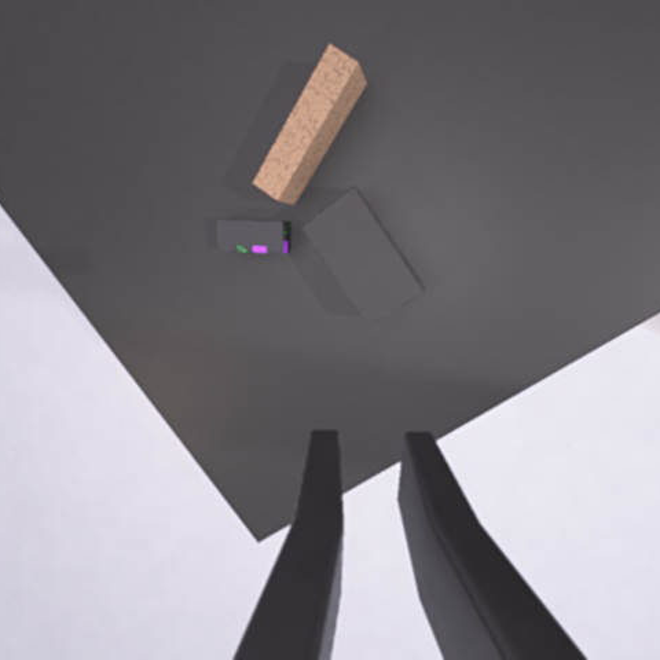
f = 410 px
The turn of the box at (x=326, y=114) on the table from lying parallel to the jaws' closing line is 57 deg.
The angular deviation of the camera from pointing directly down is 18 deg.
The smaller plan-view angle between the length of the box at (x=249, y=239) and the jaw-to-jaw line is 1 deg.
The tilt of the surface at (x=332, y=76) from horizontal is 0 deg.
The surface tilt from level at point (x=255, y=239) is 0 deg.
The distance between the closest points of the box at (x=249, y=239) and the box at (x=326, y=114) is 0.5 inches.
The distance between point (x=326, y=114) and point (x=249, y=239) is 4.1 inches.
